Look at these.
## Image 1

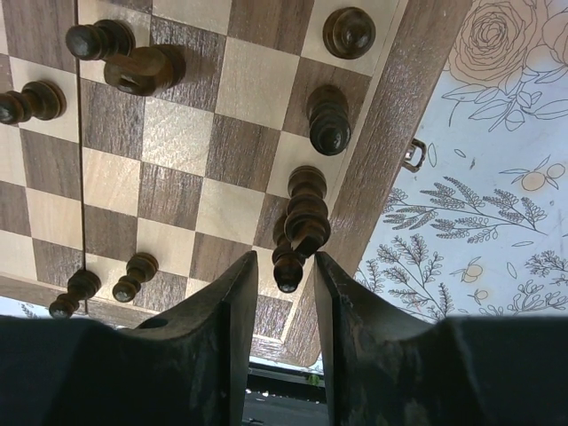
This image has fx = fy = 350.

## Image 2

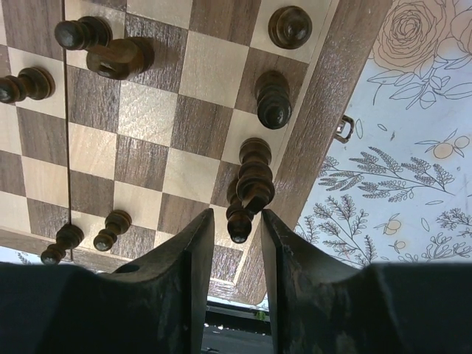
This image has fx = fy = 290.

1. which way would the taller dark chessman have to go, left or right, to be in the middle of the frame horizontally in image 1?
right
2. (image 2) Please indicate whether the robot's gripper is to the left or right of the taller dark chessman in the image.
right
